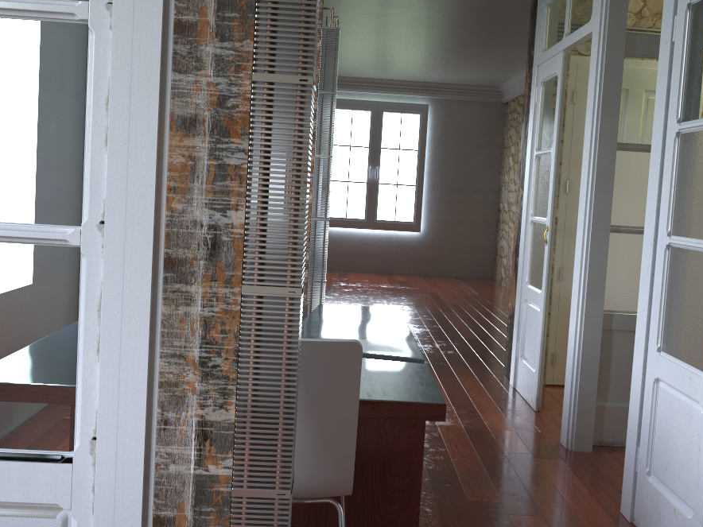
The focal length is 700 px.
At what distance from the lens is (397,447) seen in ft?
8.57

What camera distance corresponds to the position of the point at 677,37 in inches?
104

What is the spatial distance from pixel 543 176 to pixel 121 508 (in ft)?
11.8

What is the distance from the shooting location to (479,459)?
350 centimetres

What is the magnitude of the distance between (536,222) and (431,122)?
6649 millimetres

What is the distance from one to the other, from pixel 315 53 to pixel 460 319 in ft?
20.4

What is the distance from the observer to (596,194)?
3538mm

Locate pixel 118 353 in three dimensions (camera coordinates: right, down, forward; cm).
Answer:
(-45, 17, 139)

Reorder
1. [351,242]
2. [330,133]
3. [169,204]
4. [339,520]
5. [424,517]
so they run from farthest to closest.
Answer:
[351,242]
[330,133]
[424,517]
[339,520]
[169,204]

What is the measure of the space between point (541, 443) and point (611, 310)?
80 centimetres

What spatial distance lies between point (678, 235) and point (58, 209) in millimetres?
2187

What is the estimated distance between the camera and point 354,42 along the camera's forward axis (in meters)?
8.12

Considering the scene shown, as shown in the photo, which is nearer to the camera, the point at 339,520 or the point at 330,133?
the point at 339,520

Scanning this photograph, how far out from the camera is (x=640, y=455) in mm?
2838

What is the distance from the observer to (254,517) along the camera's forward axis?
1.39 meters

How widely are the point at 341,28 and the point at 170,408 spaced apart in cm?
667

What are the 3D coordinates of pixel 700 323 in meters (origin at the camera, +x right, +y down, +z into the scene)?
(1.22, 0.21, 2.44)

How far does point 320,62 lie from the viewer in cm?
433

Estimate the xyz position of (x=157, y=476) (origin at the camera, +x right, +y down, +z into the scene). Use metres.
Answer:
(-0.38, 0.42, 1.40)

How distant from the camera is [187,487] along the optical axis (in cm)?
140

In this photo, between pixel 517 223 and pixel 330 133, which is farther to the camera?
pixel 517 223

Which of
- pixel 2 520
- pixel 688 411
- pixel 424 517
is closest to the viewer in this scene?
pixel 2 520

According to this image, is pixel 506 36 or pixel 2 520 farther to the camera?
pixel 506 36
